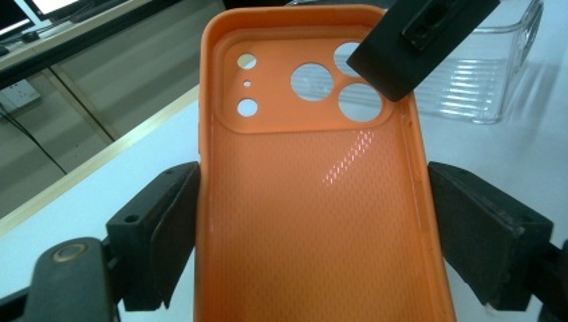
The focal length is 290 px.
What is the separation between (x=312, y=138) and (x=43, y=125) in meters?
1.45

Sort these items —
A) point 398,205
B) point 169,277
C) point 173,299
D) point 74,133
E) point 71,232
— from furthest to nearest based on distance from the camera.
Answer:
point 74,133, point 71,232, point 173,299, point 398,205, point 169,277

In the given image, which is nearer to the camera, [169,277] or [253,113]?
[169,277]

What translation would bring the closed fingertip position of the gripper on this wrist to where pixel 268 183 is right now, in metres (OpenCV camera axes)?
(-0.015, 0.000, -0.021)

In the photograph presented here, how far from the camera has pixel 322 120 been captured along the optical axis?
0.10 meters

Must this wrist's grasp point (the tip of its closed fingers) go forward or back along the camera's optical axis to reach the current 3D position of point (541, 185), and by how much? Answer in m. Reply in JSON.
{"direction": "forward", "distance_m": 0.057}

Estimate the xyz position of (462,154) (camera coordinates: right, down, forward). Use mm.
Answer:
(126, -4, 205)

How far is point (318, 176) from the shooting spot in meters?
0.09

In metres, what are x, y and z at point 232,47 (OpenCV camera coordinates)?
(-0.019, -0.041, 0.104)

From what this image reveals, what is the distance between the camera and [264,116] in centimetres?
9.9

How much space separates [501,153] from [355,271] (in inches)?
6.72

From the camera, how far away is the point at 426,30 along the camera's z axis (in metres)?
0.08

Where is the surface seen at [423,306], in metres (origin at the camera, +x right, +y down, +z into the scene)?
(0.040, 0.042, 0.083)

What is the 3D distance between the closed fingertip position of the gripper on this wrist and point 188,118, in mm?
306

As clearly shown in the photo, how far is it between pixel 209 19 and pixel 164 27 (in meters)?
0.26

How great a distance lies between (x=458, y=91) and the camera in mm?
252

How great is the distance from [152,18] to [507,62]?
151.6cm

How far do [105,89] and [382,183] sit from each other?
1.50 meters

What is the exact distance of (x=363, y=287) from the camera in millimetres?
85

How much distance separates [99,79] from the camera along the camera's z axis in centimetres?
127.3

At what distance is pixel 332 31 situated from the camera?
0.10 metres

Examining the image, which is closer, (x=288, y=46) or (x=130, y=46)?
(x=288, y=46)

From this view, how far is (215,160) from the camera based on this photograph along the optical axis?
0.09 meters

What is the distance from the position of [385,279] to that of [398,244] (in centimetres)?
1.1

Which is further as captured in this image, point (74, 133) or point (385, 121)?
point (74, 133)

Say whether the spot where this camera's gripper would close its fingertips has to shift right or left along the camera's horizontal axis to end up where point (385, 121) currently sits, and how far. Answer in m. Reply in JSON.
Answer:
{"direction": "right", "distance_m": 0.024}

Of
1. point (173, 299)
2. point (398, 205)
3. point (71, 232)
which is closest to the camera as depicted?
point (398, 205)
